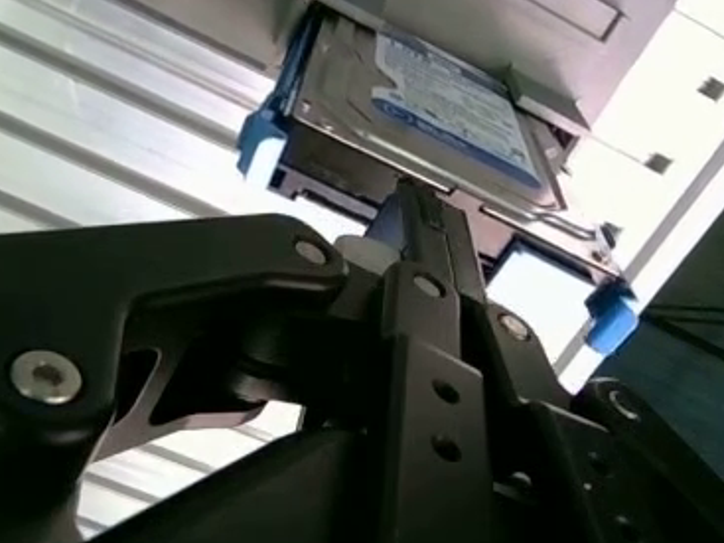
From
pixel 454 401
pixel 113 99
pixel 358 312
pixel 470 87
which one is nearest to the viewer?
pixel 454 401

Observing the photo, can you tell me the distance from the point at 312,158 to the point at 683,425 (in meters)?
1.424

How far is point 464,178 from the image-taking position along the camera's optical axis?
0.211 m

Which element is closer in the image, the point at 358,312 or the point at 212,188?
the point at 358,312

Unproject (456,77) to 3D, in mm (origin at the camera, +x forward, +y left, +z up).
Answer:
(299, -36, 74)

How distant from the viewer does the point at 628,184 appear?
14.50 inches

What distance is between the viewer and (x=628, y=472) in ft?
0.304

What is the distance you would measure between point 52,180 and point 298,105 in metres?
0.219

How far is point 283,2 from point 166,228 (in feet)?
0.808

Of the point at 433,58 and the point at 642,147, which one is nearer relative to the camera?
the point at 433,58

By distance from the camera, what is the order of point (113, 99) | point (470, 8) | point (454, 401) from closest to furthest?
1. point (454, 401)
2. point (470, 8)
3. point (113, 99)

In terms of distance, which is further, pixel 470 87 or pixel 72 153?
pixel 72 153

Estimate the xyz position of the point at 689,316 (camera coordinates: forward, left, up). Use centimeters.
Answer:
(130.9, -55.2, -7.7)

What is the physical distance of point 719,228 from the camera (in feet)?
4.112

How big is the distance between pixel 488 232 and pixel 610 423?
103 mm

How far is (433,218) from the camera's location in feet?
0.493

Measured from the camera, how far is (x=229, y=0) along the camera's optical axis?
328mm

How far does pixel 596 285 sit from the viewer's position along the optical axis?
21.4cm

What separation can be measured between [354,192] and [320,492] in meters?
0.133

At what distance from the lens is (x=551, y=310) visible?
0.217 metres

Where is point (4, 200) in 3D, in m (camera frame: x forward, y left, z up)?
(0.381, 0.175, 0.035)

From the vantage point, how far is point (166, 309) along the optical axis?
93 millimetres

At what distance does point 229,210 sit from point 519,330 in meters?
0.273
